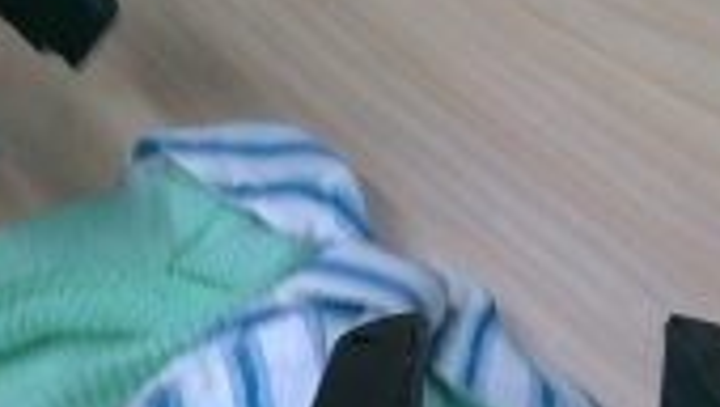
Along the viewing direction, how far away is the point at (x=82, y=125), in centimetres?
25.3 cm

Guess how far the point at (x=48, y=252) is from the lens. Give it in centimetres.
19.7 cm

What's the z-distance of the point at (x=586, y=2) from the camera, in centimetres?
24.5 cm

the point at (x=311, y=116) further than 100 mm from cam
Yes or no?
Yes

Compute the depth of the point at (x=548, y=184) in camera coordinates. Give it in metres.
0.207 m

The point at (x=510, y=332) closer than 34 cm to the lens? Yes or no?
Yes

